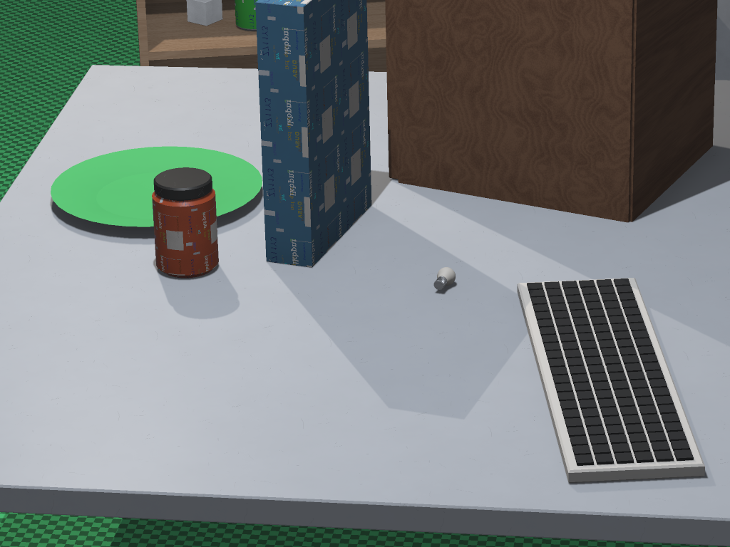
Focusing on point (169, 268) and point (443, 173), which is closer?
point (169, 268)

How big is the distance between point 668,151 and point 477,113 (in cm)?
23.4

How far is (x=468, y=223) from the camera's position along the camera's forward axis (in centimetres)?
308.5

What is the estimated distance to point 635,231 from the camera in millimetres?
3055

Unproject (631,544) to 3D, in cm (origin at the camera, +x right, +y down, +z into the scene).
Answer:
(36.2, 36.8, 360.3)

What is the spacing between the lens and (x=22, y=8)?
576.9 cm

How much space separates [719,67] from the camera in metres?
4.606

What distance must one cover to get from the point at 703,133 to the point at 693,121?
0.044m

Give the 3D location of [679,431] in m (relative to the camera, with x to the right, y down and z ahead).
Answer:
(0.304, 0.153, 2.565)

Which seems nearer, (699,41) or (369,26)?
(699,41)

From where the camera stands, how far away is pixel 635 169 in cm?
305.9

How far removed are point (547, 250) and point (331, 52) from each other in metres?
0.333

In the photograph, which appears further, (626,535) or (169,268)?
(169,268)

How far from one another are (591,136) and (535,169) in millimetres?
88

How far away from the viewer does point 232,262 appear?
118.12 inches

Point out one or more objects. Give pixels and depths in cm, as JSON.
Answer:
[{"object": "box", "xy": [313, 124], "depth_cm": 292.7}, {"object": "bulb", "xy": [444, 278], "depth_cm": 291.1}]

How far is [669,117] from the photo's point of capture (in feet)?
10.276

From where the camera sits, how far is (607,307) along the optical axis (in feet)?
9.278
